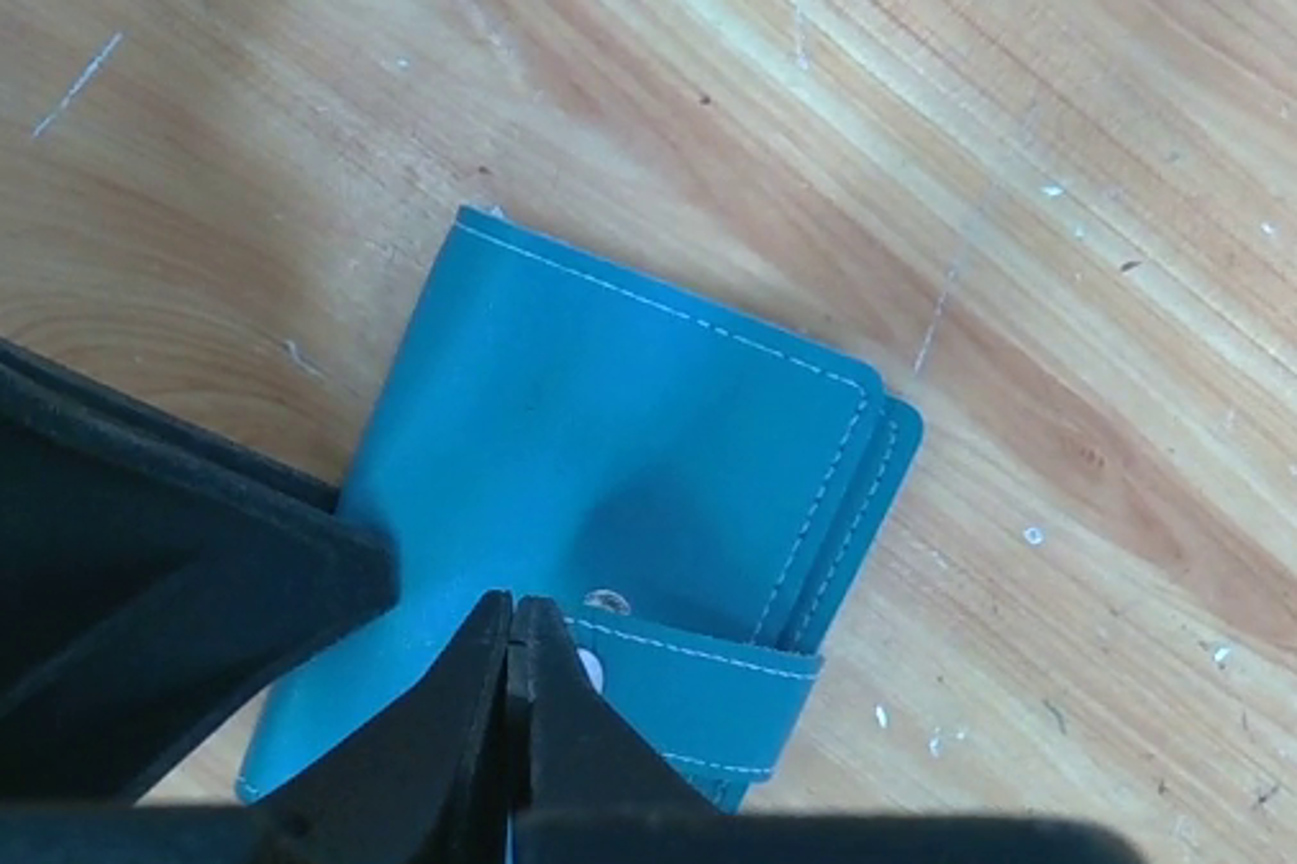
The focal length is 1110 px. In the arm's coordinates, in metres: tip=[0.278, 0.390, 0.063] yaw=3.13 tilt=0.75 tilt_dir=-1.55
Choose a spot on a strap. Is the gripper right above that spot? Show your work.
Strap: at (693, 680)
Where the gripper would land: (532, 582)
Error right in the picture ≈ 0.025 m
Error up in the picture ≈ -0.014 m
Picture right, in the arm's axes = (cos(yaw), sin(yaw)) = (cos(3.13), sin(3.13)) = (-1.000, 0.012)
Picture up, in the arm's axes = (-sin(yaw), cos(yaw)) = (-0.012, -1.000)
Move = error right × picture right + error up × picture up = 0.025 × (-1.000, 0.012) + (-0.014) × (-0.012, -1.000) = (-0.025, 0.014) m
Target = tip + move = (0.278, 0.390) + (-0.025, 0.014) = (0.253, 0.404) m
Length of the move = √((-0.025)² + 0.014²) = 0.029 m
Lined up (within 0.02 m)? 0.029 ≥ 0.02, so no
